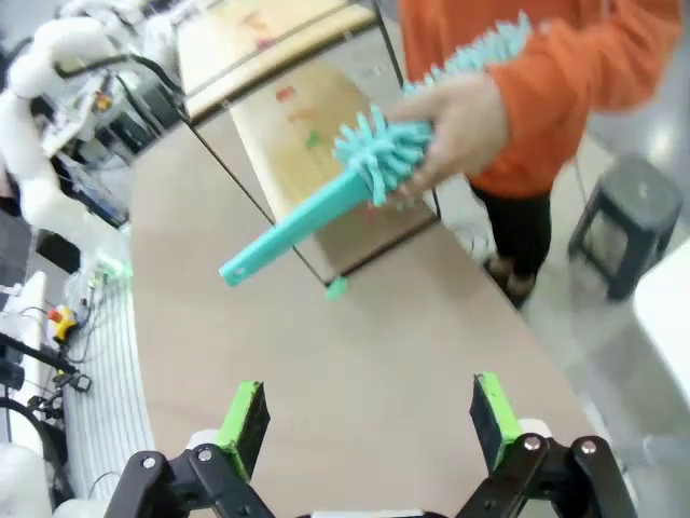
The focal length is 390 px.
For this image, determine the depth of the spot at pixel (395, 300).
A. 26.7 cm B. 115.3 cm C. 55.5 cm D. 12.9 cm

C

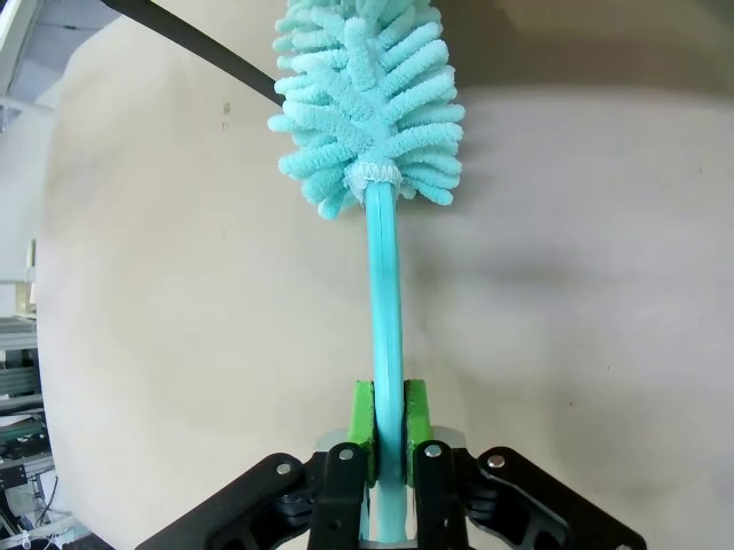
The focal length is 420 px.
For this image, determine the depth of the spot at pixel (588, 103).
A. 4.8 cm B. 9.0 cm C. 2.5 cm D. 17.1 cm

D

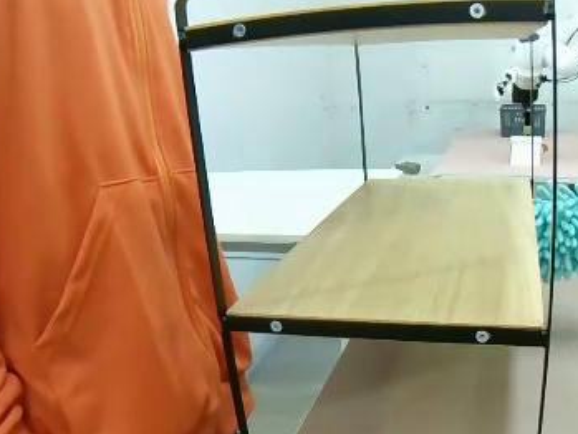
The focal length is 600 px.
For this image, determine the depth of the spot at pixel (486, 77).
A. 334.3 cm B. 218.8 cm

A

